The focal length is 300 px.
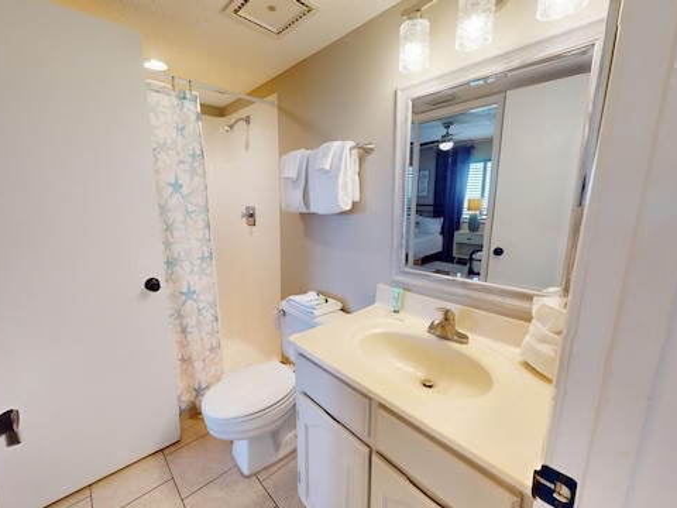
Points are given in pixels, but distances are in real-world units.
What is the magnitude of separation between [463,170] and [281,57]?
1208 millimetres

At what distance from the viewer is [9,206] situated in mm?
1014

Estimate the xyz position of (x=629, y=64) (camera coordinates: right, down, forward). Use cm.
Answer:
(30, -20, 34)

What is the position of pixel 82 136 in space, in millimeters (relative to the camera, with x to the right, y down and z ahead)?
(-1016, -465, 1130)

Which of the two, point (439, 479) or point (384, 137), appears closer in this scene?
point (439, 479)

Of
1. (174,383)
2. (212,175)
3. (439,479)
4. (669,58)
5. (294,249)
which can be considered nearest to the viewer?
(669,58)

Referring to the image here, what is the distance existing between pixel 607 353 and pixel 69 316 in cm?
164

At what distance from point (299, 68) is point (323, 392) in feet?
5.59

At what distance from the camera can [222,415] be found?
128cm

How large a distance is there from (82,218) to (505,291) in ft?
5.42

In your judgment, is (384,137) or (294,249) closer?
(384,137)

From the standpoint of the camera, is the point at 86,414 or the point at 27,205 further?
the point at 86,414

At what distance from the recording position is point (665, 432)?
13.9 inches

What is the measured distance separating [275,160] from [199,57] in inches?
27.6

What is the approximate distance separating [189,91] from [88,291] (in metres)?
1.12

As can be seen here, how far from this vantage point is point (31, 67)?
1.01 m

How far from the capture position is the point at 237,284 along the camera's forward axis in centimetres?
262

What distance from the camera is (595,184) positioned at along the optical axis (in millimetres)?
370

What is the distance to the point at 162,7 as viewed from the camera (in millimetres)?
1235

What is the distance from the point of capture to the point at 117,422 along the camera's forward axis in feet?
4.49

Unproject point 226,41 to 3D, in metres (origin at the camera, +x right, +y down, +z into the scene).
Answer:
(-0.57, -1.07, 1.49)

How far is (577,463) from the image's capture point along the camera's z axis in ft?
1.36

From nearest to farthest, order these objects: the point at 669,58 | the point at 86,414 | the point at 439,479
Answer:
the point at 669,58 < the point at 439,479 < the point at 86,414
